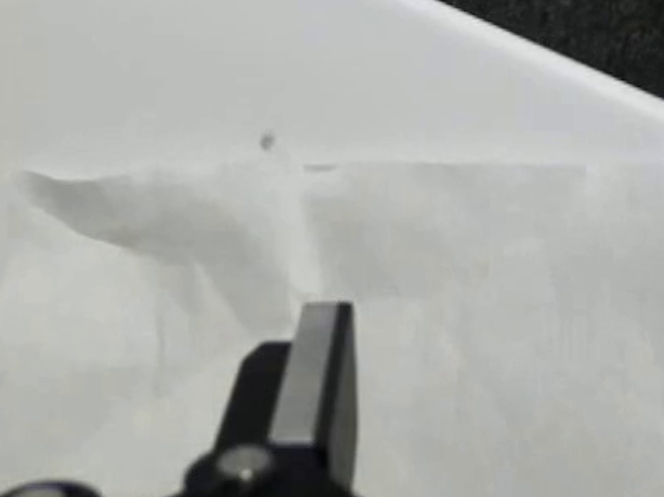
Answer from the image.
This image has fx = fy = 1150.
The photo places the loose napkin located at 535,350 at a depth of 20 cm.
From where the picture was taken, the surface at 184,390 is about 24 cm away.
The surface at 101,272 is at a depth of 25 cm.
